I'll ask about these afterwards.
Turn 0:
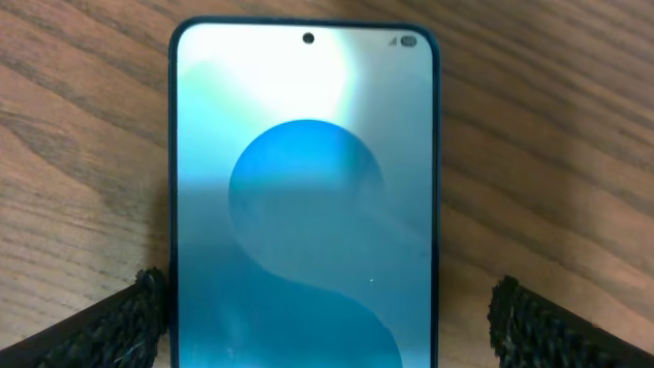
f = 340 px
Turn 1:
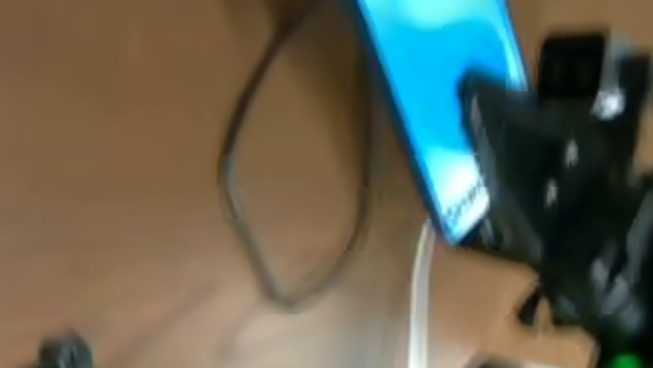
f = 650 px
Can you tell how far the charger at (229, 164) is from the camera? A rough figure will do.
The photo places the charger at (229, 164) at a depth of 37 centimetres.
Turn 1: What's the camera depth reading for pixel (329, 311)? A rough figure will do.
Pixel (329, 311) sits 51 centimetres from the camera.
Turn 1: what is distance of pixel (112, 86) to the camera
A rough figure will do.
The camera is separated from pixel (112, 86) by 29 centimetres.
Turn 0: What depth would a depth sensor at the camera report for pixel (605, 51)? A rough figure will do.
In camera coordinates, pixel (605, 51) has a depth of 11 centimetres.
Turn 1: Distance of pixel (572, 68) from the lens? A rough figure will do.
The photo places pixel (572, 68) at a depth of 32 centimetres.
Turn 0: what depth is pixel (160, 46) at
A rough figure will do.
The estimated depth of pixel (160, 46) from the camera is 10 centimetres.
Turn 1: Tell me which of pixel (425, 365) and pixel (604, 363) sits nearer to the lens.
Pixel (425, 365) and pixel (604, 363) differ in depth, and the closer of them is pixel (604, 363).
